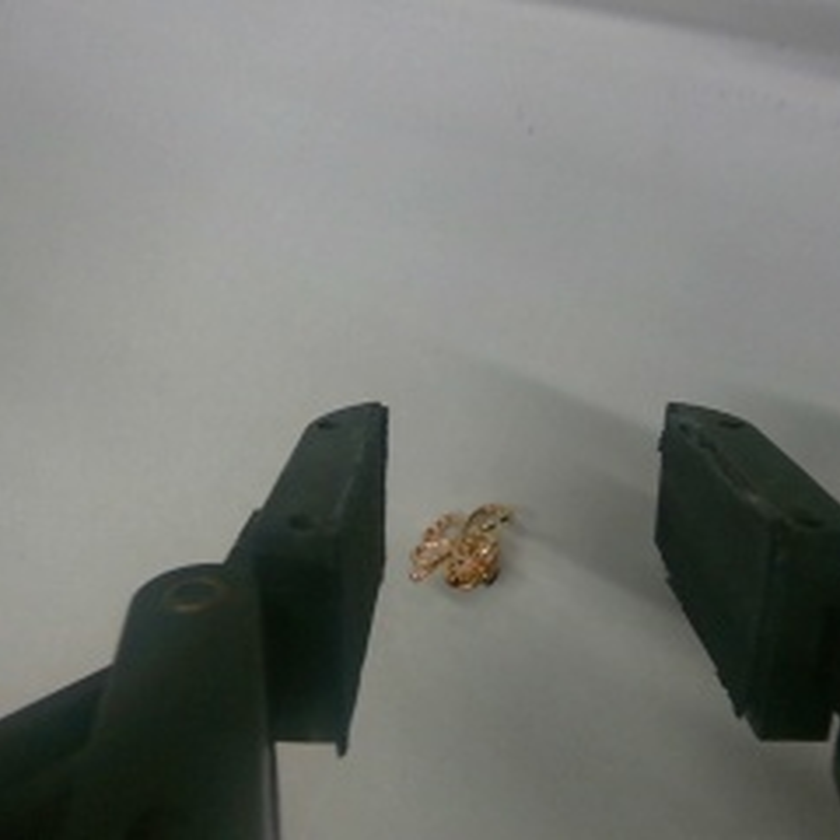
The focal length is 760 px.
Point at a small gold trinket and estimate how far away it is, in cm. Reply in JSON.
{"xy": [463, 544], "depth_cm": 13.8}
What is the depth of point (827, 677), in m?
0.073
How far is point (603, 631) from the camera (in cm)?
12.9
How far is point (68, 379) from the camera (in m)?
0.180
